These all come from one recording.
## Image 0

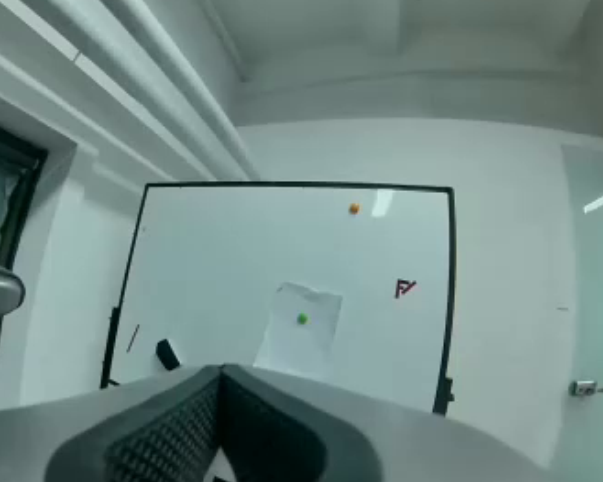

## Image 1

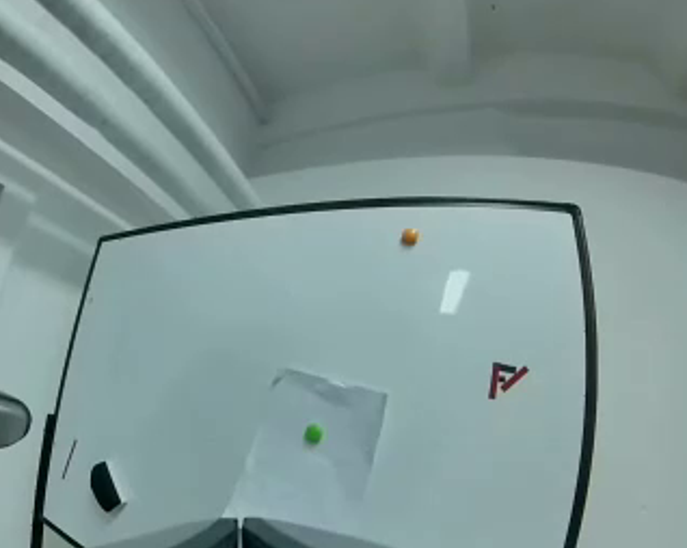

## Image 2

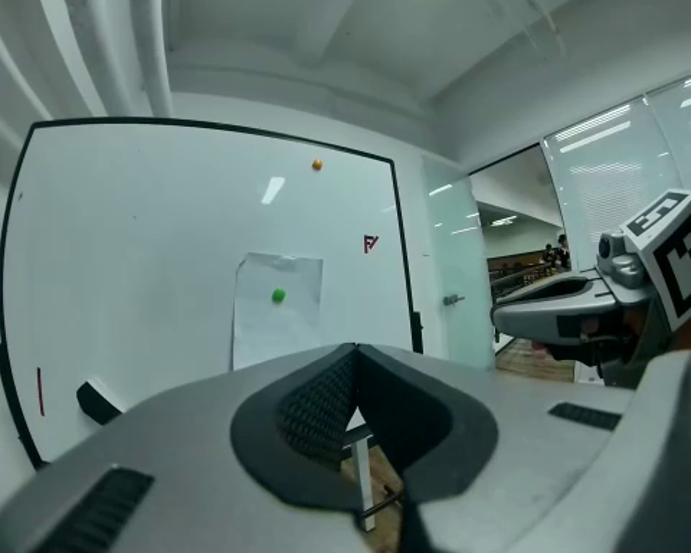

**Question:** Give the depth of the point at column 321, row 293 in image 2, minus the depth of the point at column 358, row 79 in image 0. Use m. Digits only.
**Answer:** -1.426

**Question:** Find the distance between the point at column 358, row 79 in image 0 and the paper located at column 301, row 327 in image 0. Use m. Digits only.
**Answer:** 1.947

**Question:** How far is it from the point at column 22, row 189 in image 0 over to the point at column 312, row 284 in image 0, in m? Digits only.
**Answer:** 1.299

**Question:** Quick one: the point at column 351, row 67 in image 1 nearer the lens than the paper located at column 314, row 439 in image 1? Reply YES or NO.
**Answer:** NO

